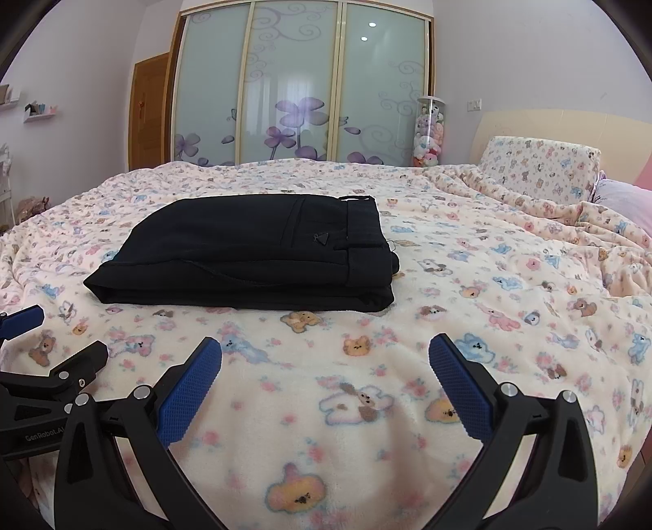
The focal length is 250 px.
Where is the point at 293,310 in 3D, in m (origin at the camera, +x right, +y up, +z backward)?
(-0.029, -0.039, -0.220)

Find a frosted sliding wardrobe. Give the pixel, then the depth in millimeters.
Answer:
(294, 89), 1794 millimeters

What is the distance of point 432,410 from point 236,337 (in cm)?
13.7

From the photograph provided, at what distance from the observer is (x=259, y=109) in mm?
1854

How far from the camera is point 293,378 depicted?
0.134m

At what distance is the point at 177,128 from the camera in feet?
6.100

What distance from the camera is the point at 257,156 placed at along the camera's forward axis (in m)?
2.051

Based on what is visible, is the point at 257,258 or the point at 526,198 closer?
the point at 257,258

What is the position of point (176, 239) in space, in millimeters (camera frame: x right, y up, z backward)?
(-178, 31, -262)

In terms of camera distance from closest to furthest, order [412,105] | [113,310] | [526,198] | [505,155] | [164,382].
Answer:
[164,382] → [113,310] → [526,198] → [505,155] → [412,105]

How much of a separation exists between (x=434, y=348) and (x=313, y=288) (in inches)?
5.26

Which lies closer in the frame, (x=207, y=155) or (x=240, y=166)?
(x=240, y=166)

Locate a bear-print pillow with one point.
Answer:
[542,171]

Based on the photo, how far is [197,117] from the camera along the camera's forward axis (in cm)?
183.5

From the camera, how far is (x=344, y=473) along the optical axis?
8.2 centimetres

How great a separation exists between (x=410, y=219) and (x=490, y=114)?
1.316 m

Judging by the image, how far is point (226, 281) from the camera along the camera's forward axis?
20.2 cm

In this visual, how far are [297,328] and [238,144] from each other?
2.251 metres

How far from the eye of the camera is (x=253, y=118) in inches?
74.43
